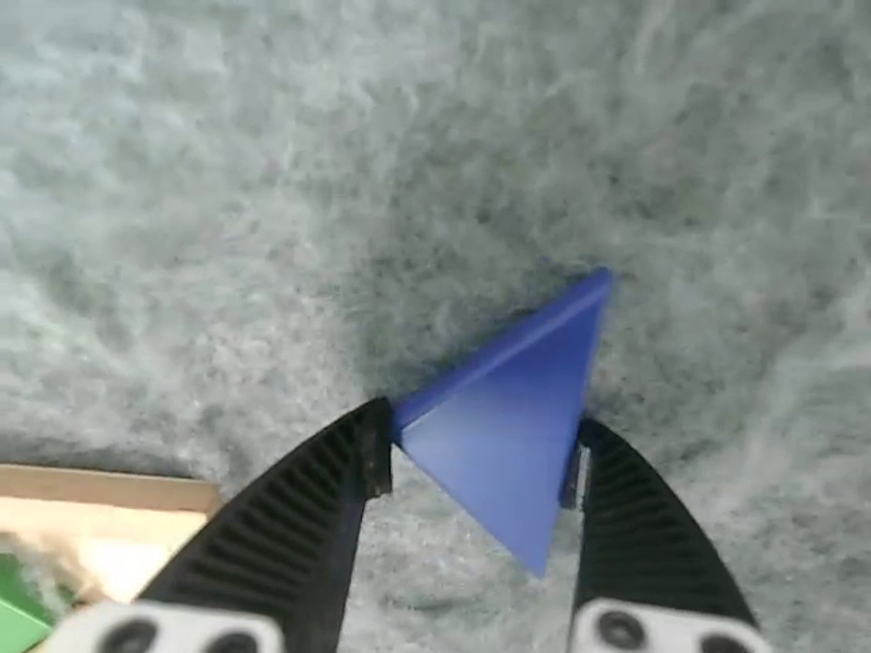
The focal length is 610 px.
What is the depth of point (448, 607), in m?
0.140
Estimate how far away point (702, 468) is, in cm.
11.9
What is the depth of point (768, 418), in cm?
11.4
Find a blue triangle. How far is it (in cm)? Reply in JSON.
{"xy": [516, 410], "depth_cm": 10.6}
